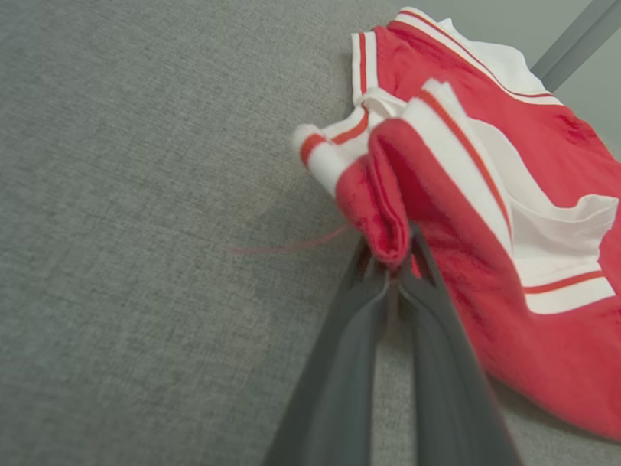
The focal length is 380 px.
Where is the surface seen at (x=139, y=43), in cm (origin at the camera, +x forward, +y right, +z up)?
(15.9, -6.8, 7.6)

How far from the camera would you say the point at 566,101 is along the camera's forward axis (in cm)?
59.5

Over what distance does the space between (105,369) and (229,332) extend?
0.099 feet

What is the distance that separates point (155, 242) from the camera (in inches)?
4.75

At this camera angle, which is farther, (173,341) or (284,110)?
(284,110)

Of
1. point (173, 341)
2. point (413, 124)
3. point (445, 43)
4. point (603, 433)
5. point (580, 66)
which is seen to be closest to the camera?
point (413, 124)

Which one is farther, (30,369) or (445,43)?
(445,43)

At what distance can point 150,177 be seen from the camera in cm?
13.0

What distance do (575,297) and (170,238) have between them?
161mm

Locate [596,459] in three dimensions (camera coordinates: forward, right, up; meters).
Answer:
(0.128, 0.109, -0.089)

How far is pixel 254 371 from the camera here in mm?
112

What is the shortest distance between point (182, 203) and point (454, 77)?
19.0 centimetres

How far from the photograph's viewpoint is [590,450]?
130 millimetres

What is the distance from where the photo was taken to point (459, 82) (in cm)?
22.6

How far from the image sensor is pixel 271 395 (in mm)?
110

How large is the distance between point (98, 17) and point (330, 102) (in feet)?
0.33

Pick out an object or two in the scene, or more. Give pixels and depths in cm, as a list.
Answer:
- garment (579, 255): 15.1 cm

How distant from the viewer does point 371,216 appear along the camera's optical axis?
0.09 metres
